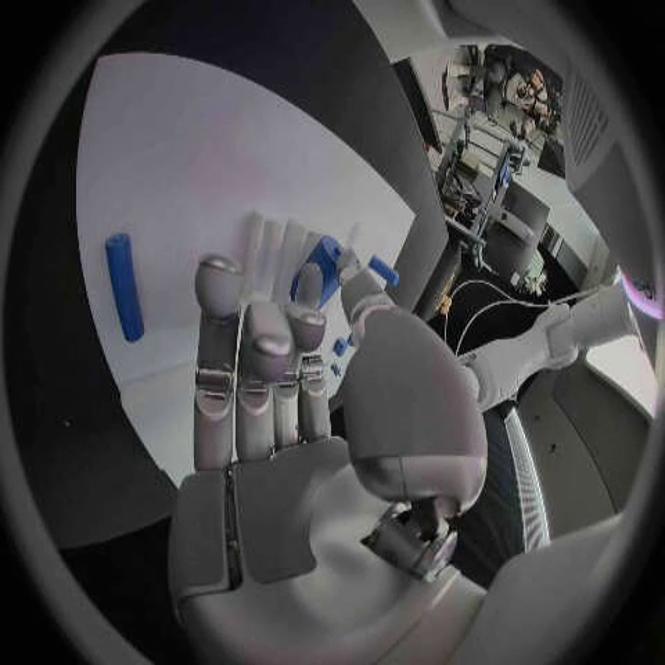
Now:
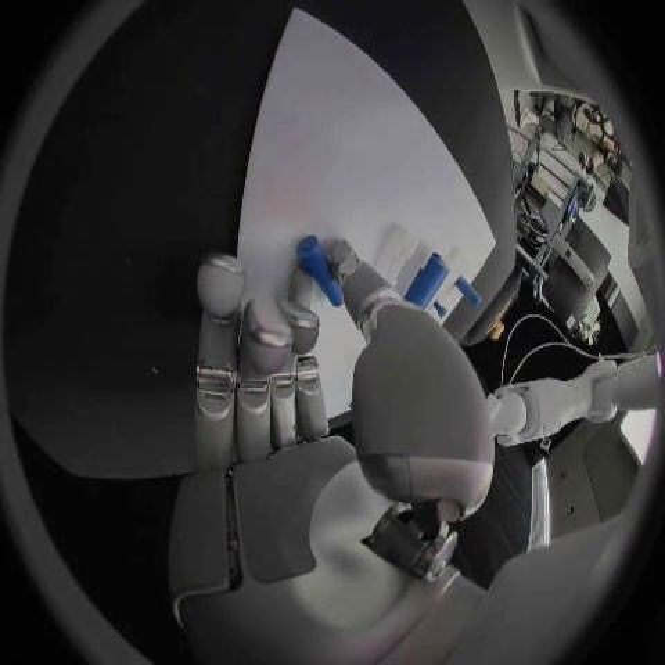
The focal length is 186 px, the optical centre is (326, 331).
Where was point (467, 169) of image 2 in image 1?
[349, 133]
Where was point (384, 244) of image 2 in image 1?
[246, 242]
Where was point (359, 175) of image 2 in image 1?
[187, 177]
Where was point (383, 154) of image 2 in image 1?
[211, 144]
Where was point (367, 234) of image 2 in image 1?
[218, 237]
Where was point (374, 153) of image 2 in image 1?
[200, 147]
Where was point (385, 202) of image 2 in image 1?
[231, 195]
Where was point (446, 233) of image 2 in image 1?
[337, 211]
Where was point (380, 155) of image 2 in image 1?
[208, 147]
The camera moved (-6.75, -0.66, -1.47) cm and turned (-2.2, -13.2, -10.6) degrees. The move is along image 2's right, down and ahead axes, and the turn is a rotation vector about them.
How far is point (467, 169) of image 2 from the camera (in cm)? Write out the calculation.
In image 1: (349, 133)
Lens distortion: too large to triangulate
Depth ≈ 12.8 cm
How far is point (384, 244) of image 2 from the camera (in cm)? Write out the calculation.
In image 1: (246, 242)
Lens distortion: too large to triangulate
Depth ≈ 14.6 cm
